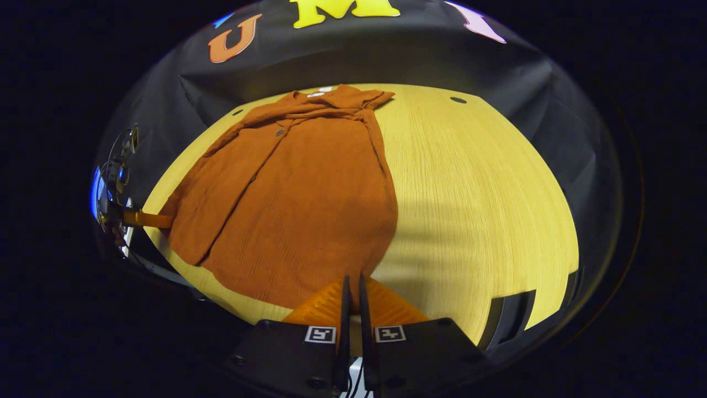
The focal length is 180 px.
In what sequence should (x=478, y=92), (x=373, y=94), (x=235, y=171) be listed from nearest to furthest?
(x=235, y=171), (x=373, y=94), (x=478, y=92)

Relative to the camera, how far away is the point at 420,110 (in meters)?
0.33

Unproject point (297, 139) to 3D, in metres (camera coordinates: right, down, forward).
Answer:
(-0.098, -0.128, 0.278)

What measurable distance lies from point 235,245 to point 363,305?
0.533 feet

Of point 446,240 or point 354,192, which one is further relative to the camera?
point 354,192

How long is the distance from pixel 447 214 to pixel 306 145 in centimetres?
23.6

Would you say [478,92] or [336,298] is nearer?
[336,298]

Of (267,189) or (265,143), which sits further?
(265,143)

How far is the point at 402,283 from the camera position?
137 millimetres

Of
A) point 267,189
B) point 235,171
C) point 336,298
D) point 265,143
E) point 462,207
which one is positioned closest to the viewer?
point 336,298

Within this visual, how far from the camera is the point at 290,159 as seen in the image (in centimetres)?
24.6

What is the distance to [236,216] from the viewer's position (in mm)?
190

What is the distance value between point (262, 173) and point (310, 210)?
116 mm

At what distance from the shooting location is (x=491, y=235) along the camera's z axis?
0.487 ft

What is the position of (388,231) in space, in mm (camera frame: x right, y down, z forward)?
(33, 31, 168)

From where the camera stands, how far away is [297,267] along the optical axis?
15.2 centimetres

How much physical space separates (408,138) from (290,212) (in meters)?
0.22

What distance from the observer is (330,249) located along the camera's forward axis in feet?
0.53

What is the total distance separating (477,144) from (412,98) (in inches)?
10.15

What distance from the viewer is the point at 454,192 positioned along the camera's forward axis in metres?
0.19

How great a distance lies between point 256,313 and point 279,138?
313mm

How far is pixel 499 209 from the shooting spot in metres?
0.16

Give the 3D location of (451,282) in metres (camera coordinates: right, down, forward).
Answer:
(0.089, 0.081, 0.129)
